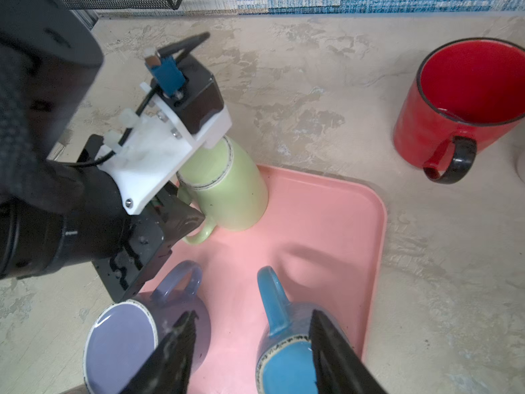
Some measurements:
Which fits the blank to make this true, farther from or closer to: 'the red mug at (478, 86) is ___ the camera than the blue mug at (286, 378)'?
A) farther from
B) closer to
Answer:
A)
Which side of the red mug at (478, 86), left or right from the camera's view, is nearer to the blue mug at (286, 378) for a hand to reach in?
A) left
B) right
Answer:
A)
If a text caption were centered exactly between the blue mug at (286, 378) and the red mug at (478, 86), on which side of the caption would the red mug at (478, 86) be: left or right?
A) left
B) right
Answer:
B)
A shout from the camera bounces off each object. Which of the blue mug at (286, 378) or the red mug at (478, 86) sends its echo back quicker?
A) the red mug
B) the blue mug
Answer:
B)
